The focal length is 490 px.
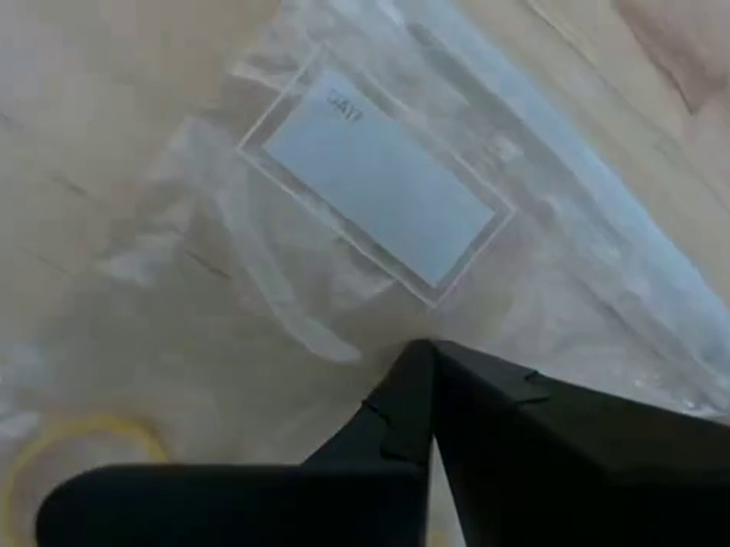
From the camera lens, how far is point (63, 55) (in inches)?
3.18

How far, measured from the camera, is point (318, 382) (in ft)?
0.327

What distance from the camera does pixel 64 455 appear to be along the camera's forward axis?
0.089 meters

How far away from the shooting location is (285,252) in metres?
0.094

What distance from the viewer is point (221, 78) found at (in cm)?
8.7

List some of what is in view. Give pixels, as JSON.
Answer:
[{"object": "yellow rubber band", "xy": [61, 455]}]

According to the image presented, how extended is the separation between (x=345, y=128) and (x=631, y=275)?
0.078m

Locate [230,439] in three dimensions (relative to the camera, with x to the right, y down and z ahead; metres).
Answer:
(-0.026, 0.032, 0.096)

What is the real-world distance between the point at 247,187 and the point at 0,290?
1.73 inches

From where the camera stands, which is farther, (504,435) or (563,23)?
(563,23)

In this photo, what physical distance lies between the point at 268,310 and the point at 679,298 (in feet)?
0.335

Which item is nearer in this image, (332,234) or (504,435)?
(504,435)

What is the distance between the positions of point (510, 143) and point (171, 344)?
3.10 inches

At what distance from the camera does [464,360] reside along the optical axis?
9.0 cm

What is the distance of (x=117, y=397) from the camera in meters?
0.090

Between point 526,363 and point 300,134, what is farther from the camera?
point 526,363

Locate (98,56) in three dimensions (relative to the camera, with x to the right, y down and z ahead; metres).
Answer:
(-0.044, -0.036, 0.082)

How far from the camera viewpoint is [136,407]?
0.298 ft
